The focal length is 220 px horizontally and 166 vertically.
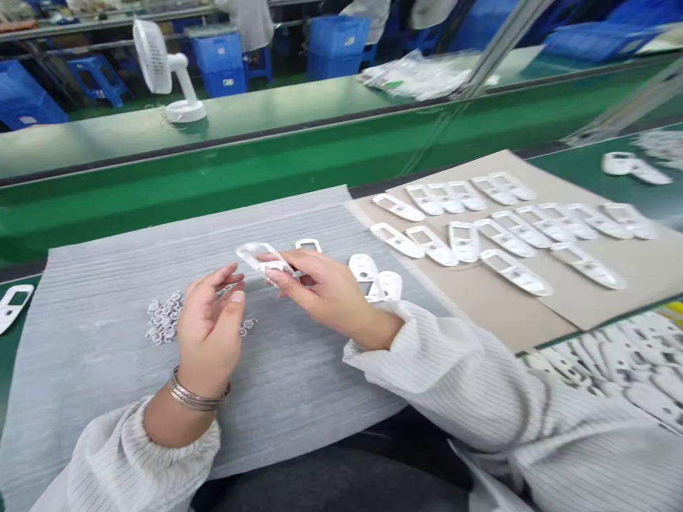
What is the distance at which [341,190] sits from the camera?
0.427 m

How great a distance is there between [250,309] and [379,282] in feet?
0.607

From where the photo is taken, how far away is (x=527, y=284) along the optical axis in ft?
1.306

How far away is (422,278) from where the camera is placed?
0.368 metres

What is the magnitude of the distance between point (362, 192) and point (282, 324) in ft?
1.123

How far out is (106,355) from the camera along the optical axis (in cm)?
19.7

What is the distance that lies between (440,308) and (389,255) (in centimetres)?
11.2

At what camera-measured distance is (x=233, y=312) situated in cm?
17.6

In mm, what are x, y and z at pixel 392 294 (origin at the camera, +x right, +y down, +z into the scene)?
(63, 70, 340)

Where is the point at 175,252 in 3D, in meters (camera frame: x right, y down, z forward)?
(-0.255, -0.007, 0.290)

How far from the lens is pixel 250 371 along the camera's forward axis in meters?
0.236

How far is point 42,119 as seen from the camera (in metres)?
1.381

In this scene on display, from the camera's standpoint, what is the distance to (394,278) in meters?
0.354

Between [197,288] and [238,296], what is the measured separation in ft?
0.131

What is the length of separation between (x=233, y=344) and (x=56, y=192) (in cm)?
62.9

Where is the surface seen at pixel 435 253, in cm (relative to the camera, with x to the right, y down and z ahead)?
(13.2, -0.6, 39.9)

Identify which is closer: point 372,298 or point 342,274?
point 342,274

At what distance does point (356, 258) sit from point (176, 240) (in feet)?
0.956

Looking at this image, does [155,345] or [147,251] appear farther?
[147,251]

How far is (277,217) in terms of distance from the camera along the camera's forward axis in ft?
1.239
